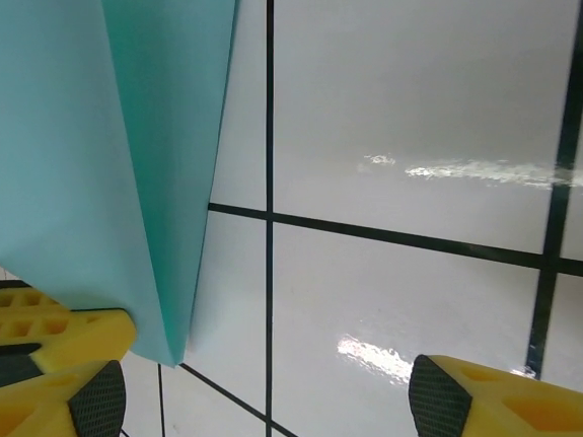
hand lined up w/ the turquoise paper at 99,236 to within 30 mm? no
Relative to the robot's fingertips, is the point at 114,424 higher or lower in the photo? lower
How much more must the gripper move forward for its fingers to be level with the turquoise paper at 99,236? 0.067 m
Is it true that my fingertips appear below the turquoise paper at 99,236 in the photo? yes
